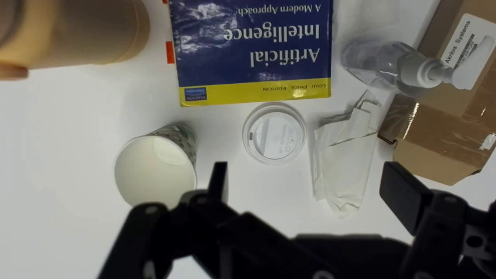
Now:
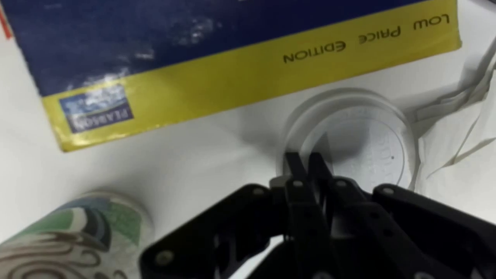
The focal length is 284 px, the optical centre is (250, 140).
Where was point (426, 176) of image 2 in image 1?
[319, 148]
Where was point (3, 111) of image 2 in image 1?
[147, 85]
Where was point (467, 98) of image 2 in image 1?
[345, 118]
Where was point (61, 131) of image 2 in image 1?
[182, 99]
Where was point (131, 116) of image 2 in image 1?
[206, 98]
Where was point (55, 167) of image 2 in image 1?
[161, 112]
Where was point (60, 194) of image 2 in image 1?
[160, 124]
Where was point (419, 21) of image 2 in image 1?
[314, 85]
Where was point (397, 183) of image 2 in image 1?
[305, 148]
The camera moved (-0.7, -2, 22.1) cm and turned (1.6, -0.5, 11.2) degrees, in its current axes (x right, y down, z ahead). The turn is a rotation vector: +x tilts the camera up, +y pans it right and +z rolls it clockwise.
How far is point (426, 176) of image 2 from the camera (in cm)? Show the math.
Same point in image 1: (319, 148)
Lens distortion: small
Corrected for the turn = (319, 148) rotated by (-1.6, 0.5, -11.2) degrees = (323, 142)
Shift in x = 323 - 426 = -103 px
Pixels from centre = 323 - 250 = 73 px
Depth = (focal length · move right - pixels from centre · move ahead) / shift = (284 · (-0.7) - 73 · 22.1) / (-103) = (-198.8 - 1613.3) / (-103) = -1812.1 / (-103) = 17.6 cm
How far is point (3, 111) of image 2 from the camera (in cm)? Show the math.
Same point in image 1: (147, 85)
Lens distortion: small
Corrected for the turn = (147, 85) rotated by (-1.6, 0.5, -11.2) degrees = (142, 114)
Shift in x = 142 - 3 = 139 px
Pixels from centre = 142 - 250 = -108 px
Depth = (focal length · move right - pixels from centre · move ahead) / shift = (284 · (-0.7) - (-108) · 22.1) / 139 = (-198.8 - (-2386.8)) / 139 = 2188 / 139 = 15.7 cm
